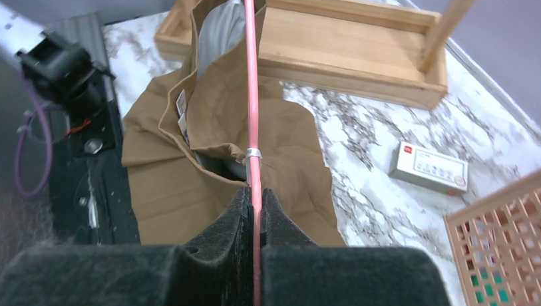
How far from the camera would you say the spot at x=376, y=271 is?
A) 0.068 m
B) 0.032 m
B) 0.032 m
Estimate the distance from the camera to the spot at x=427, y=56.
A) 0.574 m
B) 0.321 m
A) 0.574 m
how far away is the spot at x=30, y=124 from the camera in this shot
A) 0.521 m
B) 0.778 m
A) 0.521 m
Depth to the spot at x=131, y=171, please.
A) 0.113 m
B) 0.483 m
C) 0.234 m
B) 0.483 m
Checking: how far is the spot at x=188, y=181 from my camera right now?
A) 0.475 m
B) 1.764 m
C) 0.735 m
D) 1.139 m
A) 0.475 m
